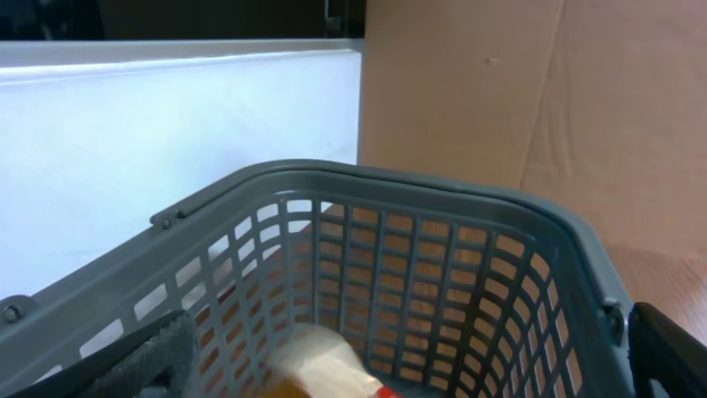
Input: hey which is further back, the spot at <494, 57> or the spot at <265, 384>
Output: the spot at <494, 57>
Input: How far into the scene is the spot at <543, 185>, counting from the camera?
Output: 83.2 centimeters
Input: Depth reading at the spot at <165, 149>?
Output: 45.4 centimeters
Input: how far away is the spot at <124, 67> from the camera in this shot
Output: 38.4 centimeters
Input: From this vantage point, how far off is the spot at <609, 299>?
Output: 20.0 centimeters
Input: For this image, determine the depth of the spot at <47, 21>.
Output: 36.3 centimeters
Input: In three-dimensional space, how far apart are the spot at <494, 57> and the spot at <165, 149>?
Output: 66.7 centimeters
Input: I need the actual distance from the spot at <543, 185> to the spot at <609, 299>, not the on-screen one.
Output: 70.1 centimeters
